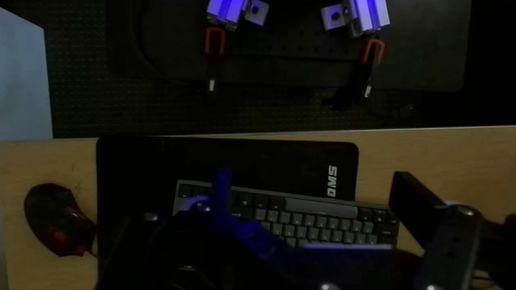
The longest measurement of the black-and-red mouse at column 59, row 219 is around 11.8 cm.
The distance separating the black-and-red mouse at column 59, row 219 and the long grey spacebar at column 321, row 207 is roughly 37.5 cm.
